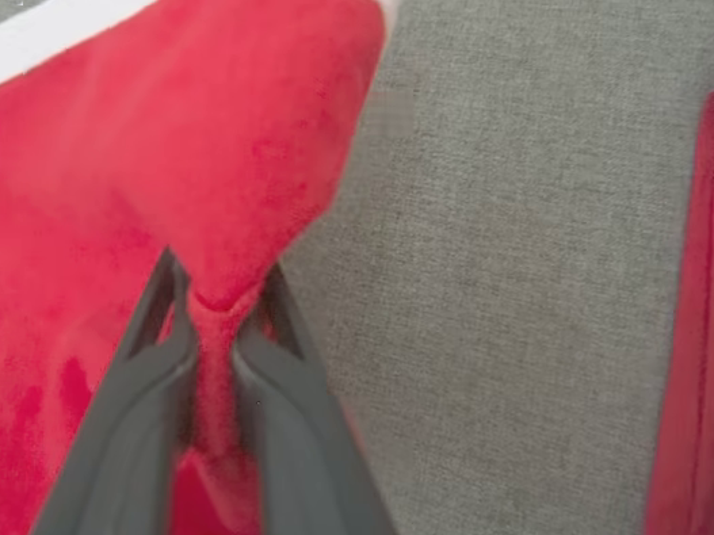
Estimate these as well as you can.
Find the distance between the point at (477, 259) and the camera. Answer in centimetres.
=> Maybe 19.4 centimetres.
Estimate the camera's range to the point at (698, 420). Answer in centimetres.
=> Approximately 17.6 centimetres.
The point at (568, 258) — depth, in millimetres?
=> Roughly 192 millimetres.
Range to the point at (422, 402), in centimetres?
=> I'd estimate 18.8 centimetres.
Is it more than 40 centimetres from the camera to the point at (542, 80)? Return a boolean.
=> False
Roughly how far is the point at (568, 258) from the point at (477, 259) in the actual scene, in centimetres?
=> About 2.3 centimetres, straight-line.
